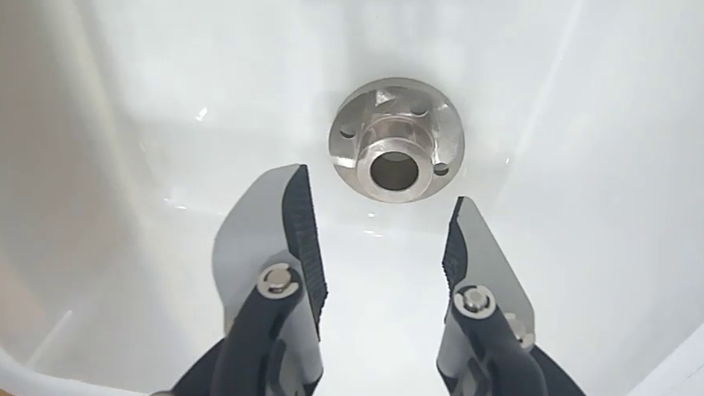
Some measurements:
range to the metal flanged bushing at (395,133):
14.0 cm
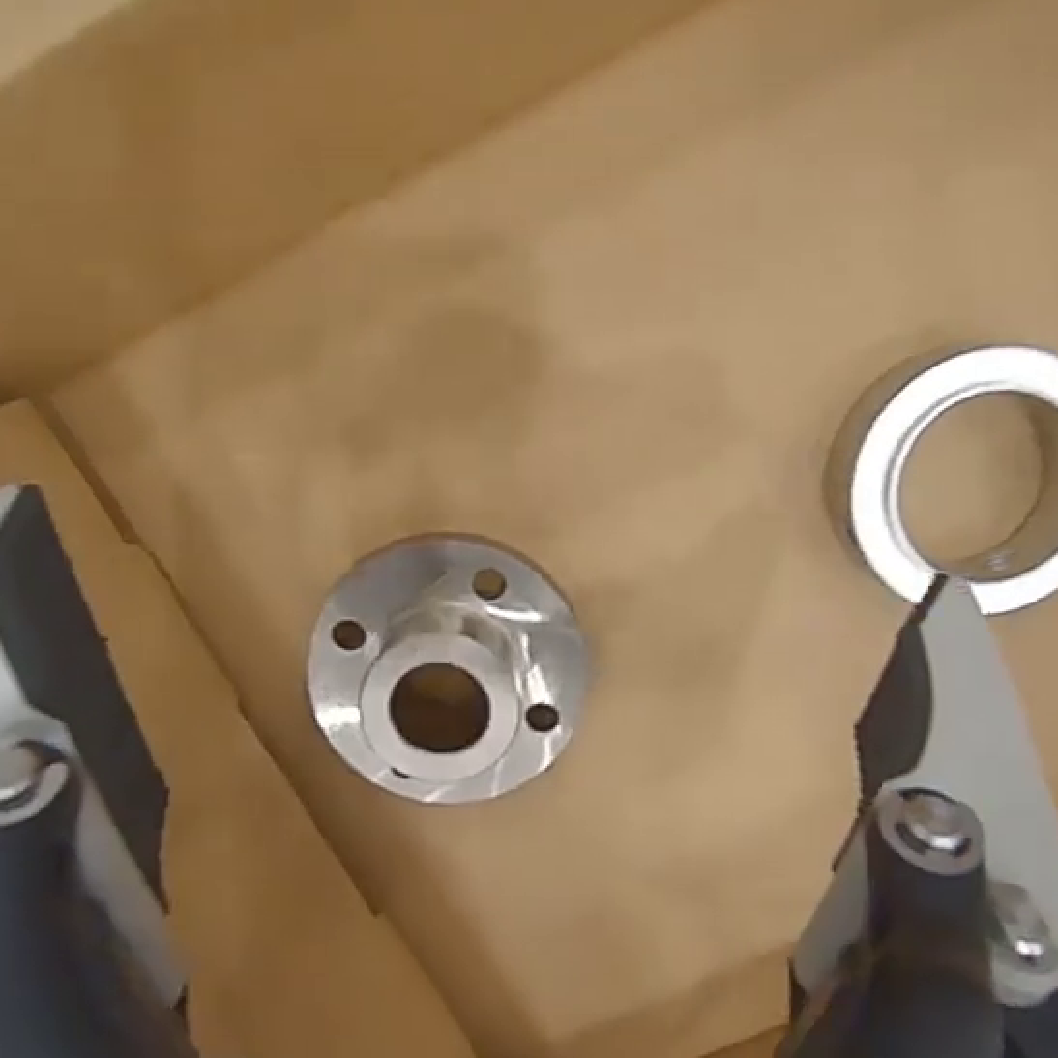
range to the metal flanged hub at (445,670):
18.5 cm
